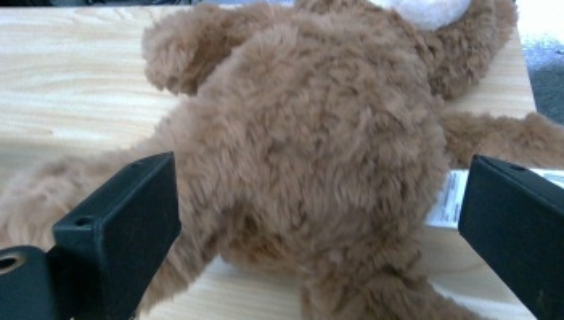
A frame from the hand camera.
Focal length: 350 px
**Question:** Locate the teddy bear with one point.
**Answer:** (x=322, y=148)

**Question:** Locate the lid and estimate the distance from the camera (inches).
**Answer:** not in frame

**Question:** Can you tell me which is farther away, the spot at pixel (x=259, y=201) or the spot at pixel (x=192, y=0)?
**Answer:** the spot at pixel (x=192, y=0)

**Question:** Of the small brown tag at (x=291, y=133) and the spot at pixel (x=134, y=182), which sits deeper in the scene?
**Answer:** no small brown tag in view

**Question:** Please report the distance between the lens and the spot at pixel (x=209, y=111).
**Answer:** 6.0 inches

